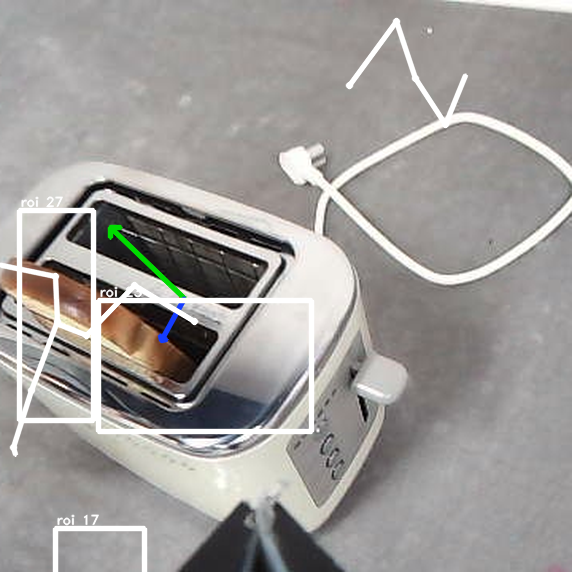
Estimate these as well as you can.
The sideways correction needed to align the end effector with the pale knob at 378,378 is 6.4 centimeters to the right.
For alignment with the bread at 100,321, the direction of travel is left.
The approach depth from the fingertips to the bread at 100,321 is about 22.5 centimeters.
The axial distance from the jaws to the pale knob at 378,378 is 26.4 centimeters.
